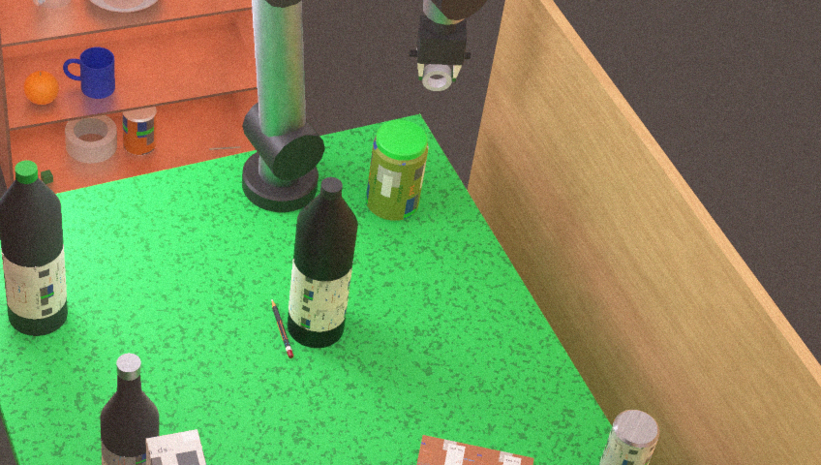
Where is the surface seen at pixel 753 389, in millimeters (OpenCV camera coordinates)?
(486, 223, 2299)

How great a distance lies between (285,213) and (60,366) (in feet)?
1.527

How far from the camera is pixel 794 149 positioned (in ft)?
12.835

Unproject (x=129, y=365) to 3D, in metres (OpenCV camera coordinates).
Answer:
(-0.352, 0.166, 2.029)

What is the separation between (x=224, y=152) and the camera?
3.672 meters

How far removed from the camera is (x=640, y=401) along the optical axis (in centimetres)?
262.5

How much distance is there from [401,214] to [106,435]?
730 millimetres

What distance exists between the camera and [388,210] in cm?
264.2

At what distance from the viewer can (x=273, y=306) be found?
8.209ft

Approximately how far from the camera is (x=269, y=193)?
2628 millimetres

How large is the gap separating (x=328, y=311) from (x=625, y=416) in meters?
0.463

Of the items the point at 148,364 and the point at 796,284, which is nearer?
the point at 148,364

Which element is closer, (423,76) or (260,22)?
(260,22)

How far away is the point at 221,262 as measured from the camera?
2.562 metres

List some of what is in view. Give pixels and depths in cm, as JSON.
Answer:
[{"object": "jar", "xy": [397, 170], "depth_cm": 257.3}]

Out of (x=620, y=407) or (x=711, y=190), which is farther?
(x=711, y=190)

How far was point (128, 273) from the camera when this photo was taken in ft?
8.281

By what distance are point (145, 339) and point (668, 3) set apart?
7.322 feet
